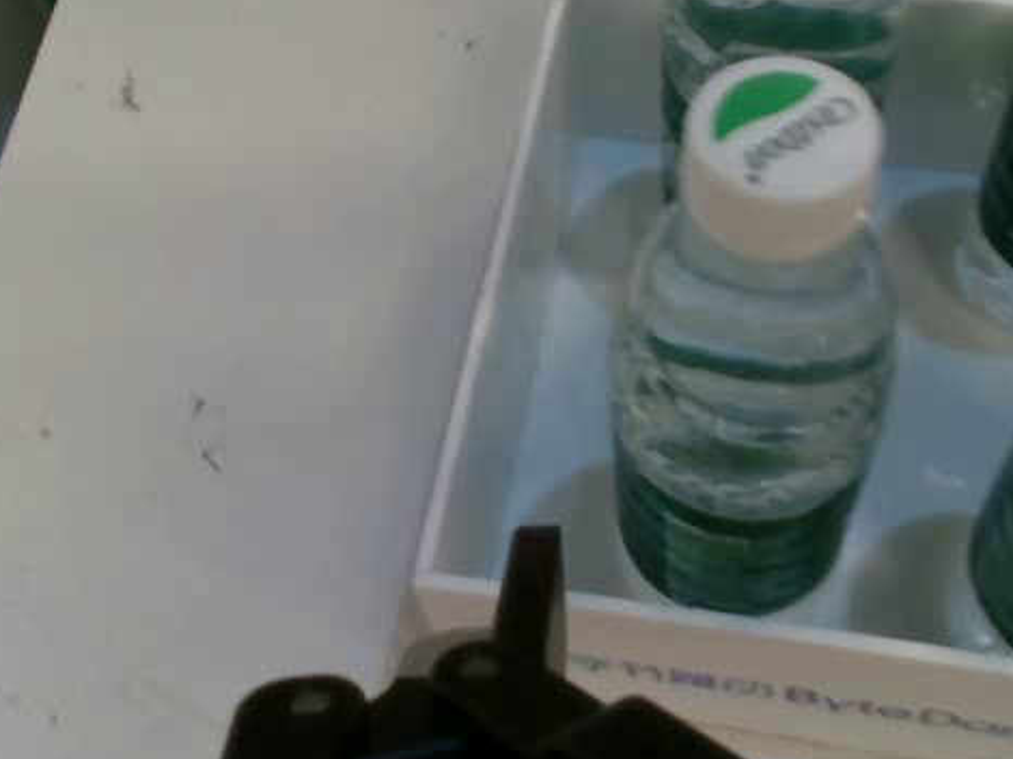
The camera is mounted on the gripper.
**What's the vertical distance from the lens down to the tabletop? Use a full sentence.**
The camera is 35.8 centimeters above the tabletop.

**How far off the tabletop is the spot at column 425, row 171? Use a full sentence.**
Measured up from the tabletop, the spot at column 425, row 171 is at 0.0 centimeters.

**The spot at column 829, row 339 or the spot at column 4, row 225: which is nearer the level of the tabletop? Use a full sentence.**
The one that's lower is the spot at column 4, row 225.

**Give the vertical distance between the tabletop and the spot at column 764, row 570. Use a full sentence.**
Relative to the tabletop, the height of the spot at column 764, row 570 is 7.2 centimeters.

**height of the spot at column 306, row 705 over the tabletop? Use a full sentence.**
Relative to the tabletop, the height of the spot at column 306, row 705 is 23.9 centimeters.

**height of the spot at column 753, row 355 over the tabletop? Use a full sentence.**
Measured up from the tabletop, the spot at column 753, row 355 is at 14.7 centimeters.

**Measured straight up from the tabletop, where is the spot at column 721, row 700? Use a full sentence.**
Measured up from the tabletop, the spot at column 721, row 700 is at 2.5 centimeters.

